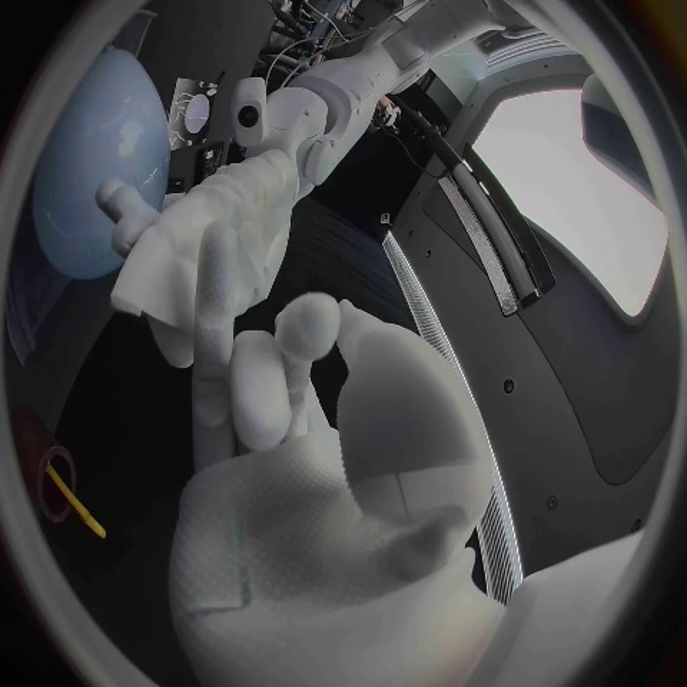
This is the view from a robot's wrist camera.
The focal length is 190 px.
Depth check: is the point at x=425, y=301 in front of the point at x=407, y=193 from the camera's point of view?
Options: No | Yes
Yes
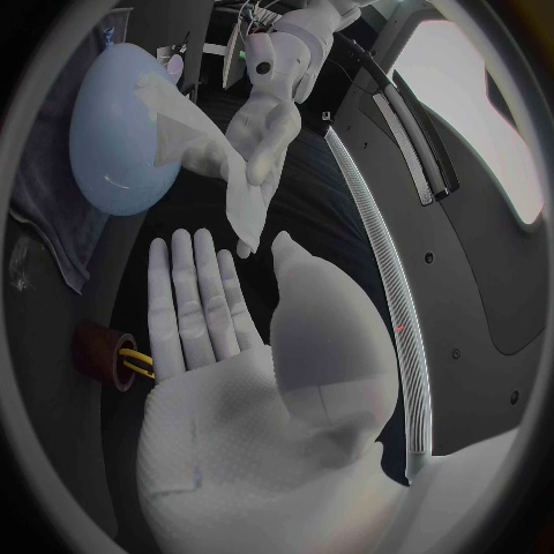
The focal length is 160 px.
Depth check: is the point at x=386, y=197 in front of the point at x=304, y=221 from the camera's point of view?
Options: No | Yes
No
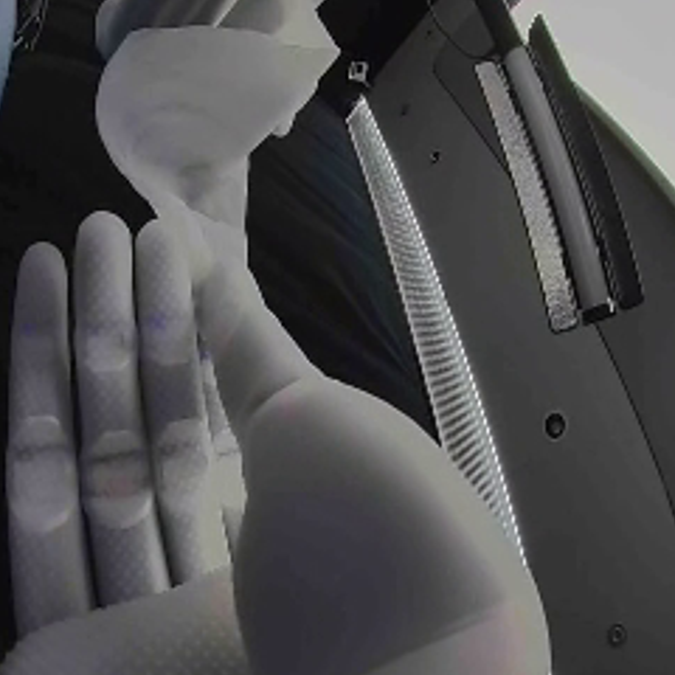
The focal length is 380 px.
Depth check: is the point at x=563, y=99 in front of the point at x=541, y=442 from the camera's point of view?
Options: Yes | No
Yes
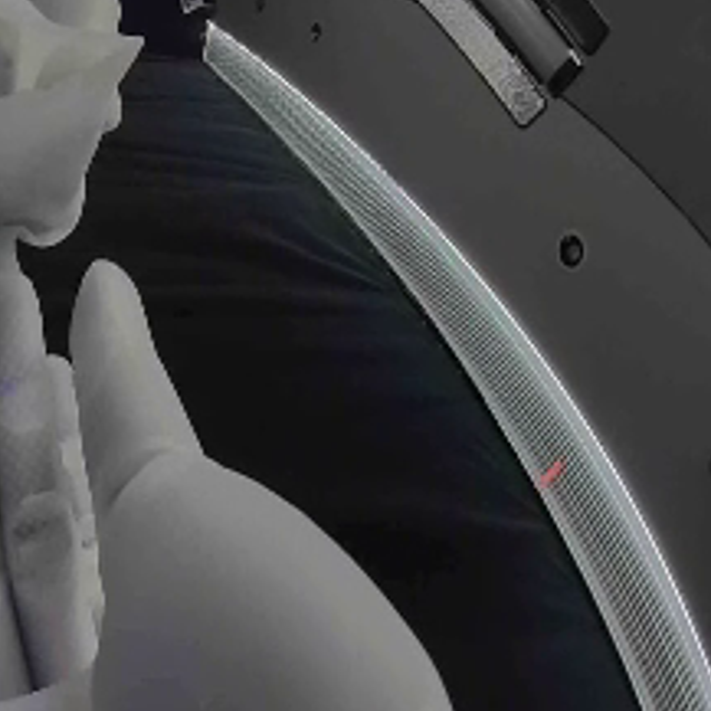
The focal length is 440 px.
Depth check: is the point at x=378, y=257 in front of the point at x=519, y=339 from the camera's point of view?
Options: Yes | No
No
